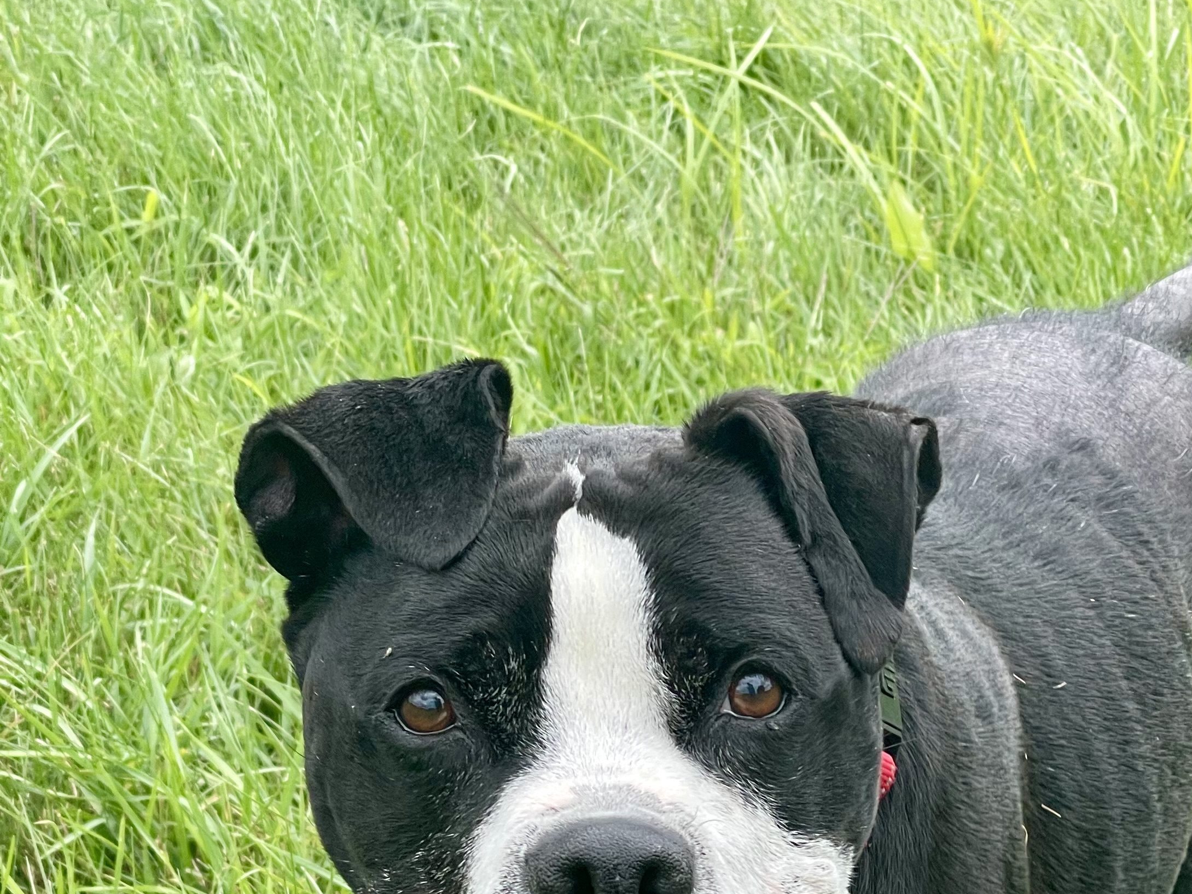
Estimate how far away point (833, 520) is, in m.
1.173
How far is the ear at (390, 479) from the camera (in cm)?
119.5
